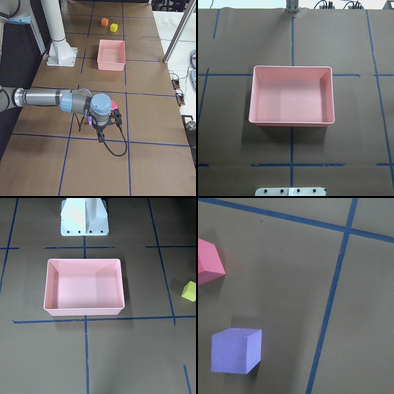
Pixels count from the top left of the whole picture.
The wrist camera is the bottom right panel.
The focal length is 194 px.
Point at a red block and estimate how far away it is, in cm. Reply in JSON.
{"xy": [202, 261], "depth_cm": 30.9}
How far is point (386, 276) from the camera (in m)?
0.350
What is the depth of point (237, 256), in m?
0.363
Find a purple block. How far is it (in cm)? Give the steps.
Position in the image: (236, 349)
Edge pixels: (211, 349), (260, 352)
Size in the image = √((260 - 211)² + (352 - 349)²) = 49 px
Actual size ≈ 8.3 cm
Depth = focal length · actual size / size in the image = 194 · 8.3 / 49 = 32.9 cm
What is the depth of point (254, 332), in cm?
33.7
